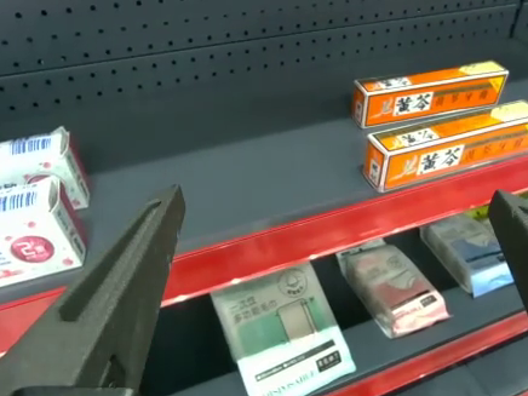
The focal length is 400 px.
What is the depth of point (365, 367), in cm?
65.9
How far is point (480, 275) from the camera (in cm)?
75.7
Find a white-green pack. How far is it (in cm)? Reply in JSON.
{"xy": [290, 351], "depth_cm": 62.1}
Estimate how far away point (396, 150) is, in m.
0.35
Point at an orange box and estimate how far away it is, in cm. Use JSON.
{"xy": [419, 151], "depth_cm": 36.1}
